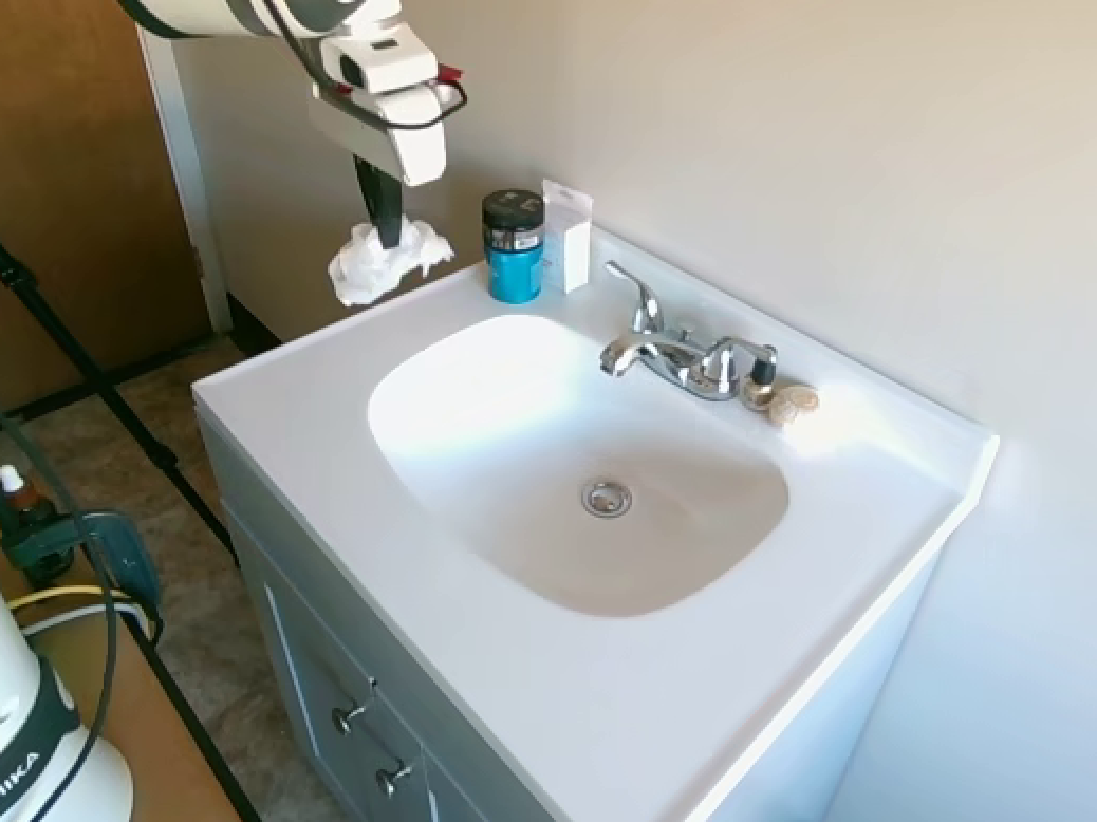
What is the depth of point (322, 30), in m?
0.598
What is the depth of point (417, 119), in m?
0.678
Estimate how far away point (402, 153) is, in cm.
68.1
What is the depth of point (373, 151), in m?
0.731
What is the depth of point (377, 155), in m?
0.727
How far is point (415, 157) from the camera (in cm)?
68.8
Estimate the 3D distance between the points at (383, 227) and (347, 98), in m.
0.127
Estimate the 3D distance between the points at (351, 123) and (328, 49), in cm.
8.5
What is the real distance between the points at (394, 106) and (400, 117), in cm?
1.0
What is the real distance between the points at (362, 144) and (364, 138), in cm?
1.1
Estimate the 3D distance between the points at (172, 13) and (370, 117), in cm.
17.1
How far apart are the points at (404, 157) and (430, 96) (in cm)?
5.5
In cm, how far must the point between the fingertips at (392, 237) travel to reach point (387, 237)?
1.3
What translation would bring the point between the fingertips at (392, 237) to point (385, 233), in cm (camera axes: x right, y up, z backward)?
-0.2, 0.2, 1.8
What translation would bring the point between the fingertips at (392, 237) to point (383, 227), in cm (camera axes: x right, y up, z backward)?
-0.3, 0.8, 2.3
